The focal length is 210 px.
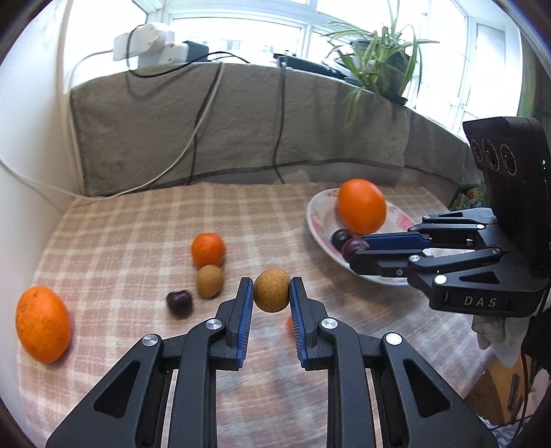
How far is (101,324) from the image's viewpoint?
13.3 centimetres

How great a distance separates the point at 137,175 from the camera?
297mm

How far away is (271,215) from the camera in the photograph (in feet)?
0.950

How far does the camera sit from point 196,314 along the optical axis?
0.170 m

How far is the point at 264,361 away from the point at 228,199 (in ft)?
0.742

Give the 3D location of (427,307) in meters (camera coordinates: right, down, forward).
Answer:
(0.189, 0.094, 0.193)

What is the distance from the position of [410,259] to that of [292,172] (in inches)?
12.03

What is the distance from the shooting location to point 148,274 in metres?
0.188

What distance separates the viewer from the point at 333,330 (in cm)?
7.4

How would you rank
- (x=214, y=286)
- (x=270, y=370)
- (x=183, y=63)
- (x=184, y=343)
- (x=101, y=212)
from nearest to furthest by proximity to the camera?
(x=184, y=343)
(x=270, y=370)
(x=214, y=286)
(x=183, y=63)
(x=101, y=212)

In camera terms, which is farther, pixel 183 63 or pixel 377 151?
pixel 377 151

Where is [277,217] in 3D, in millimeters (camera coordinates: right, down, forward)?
(7, -16, 289)

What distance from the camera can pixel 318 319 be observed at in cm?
8.5

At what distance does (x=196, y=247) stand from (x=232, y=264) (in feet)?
0.143

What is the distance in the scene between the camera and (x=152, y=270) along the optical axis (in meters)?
0.194

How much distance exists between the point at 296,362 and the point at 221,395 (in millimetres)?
66

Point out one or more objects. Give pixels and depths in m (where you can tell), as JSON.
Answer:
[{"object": "white wall", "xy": [31, 137]}, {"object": "tangerine", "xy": [208, 249], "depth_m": 0.195}, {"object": "cherry", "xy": [179, 303], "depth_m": 0.159}, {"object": "brown longan", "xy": [271, 290], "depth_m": 0.118}, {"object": "potted plant", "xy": [378, 51]}, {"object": "grey blanket", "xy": [240, 131], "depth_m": 0.304}]

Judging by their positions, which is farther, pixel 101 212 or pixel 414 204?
pixel 414 204
